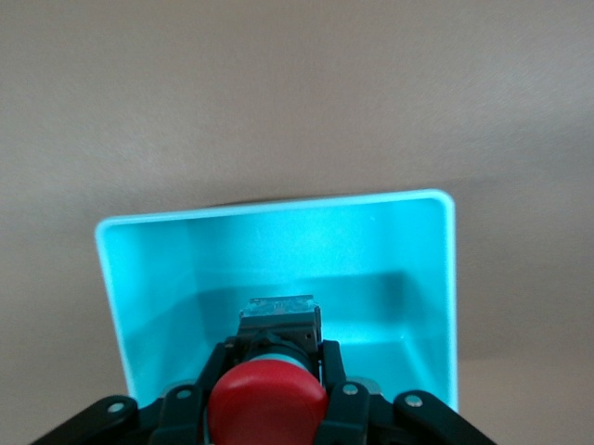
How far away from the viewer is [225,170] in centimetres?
21.1

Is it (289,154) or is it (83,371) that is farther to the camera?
(83,371)

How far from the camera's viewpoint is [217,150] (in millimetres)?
209

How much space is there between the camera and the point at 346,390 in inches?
4.55

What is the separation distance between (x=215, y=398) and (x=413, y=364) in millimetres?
136

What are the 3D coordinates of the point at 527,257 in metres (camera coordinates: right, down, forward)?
(0.131, 0.018, 0.206)

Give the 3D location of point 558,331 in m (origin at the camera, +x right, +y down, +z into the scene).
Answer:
(0.154, 0.063, 0.213)

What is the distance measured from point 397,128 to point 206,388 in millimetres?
159

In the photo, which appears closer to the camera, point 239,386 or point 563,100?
point 239,386

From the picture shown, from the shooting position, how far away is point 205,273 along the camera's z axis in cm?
22.2

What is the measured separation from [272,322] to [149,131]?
0.437 ft

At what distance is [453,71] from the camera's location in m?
0.191

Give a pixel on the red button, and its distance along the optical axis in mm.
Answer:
[268,400], 111 mm

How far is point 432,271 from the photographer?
0.639 feet

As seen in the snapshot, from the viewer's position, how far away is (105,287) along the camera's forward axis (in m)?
0.233

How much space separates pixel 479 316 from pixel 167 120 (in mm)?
218

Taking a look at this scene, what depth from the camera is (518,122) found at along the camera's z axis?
19.3 centimetres

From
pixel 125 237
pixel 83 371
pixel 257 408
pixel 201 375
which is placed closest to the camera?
pixel 257 408
